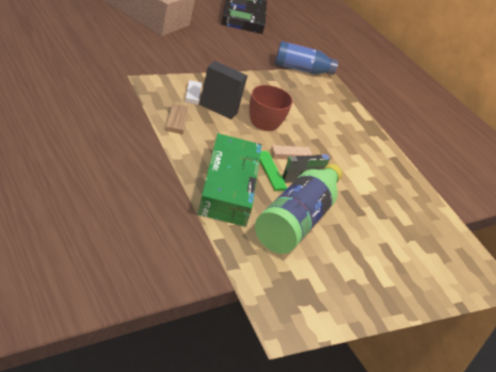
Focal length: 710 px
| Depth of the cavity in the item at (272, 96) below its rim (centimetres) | 4.8 |
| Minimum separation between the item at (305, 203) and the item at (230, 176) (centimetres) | 1.5 |
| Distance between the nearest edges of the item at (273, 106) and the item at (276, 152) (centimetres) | 4.6 |
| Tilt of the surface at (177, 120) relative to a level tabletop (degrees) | 0 |
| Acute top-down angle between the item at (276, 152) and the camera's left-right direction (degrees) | 12 |
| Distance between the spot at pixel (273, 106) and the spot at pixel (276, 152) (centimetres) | 12.5 |
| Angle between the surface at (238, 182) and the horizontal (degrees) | 0 |
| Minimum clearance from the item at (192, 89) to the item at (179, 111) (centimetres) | 2.5 |
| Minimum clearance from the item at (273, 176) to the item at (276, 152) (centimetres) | 0.6 |
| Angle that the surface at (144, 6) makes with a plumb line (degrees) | 0 |
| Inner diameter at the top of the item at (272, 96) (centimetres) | 6.8 |
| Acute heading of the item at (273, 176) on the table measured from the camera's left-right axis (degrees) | 71 |
